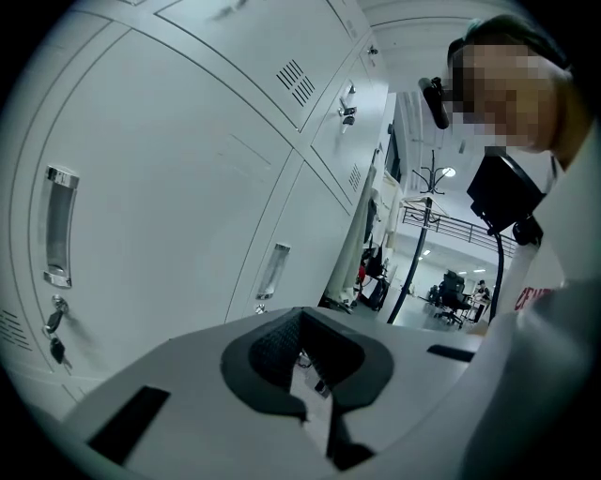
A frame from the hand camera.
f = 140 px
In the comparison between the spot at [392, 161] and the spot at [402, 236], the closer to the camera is the spot at [392, 161].
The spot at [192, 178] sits 4.5 inches from the camera.
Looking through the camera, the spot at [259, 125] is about 5.6 inches away.
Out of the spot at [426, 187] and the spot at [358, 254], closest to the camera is the spot at [358, 254].
